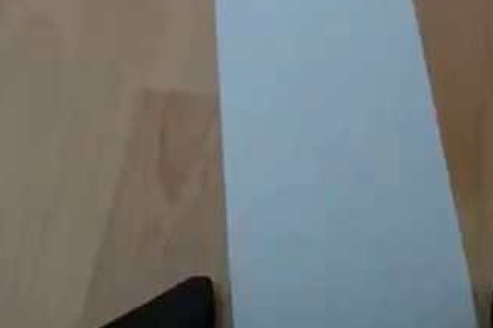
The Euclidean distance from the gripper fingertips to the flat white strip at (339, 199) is 0.9 inches.
